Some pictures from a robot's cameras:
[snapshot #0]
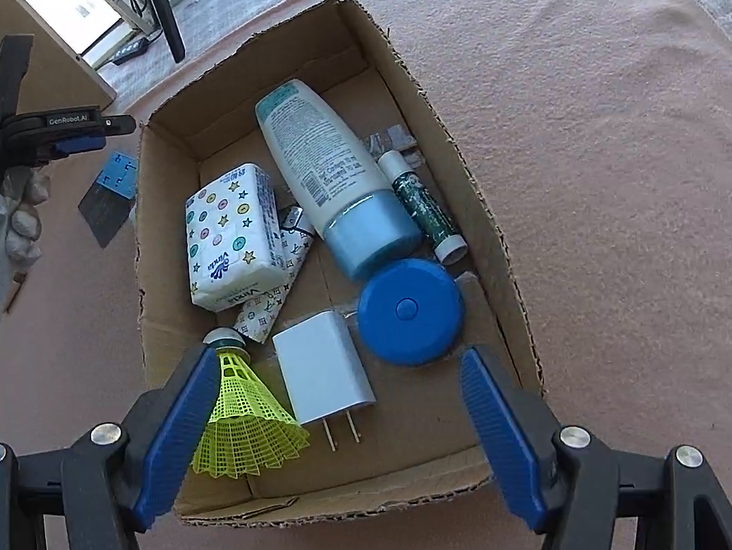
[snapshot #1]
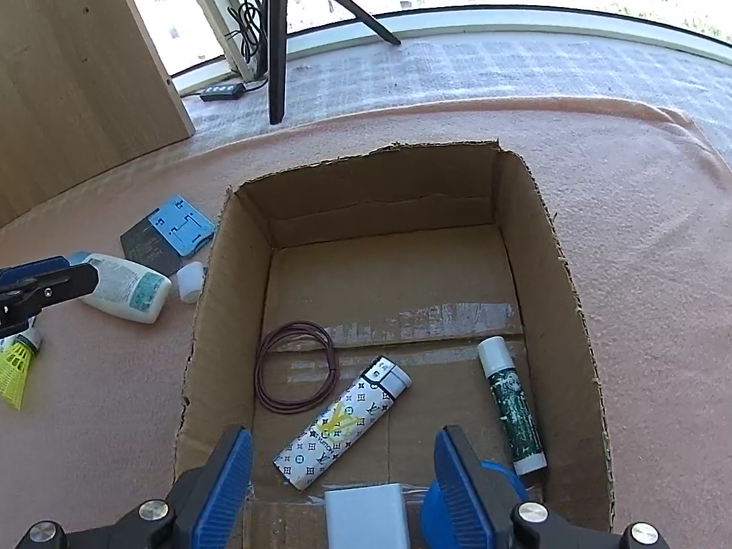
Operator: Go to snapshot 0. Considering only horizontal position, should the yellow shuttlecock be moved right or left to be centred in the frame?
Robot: right
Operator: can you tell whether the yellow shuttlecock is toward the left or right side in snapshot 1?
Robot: left
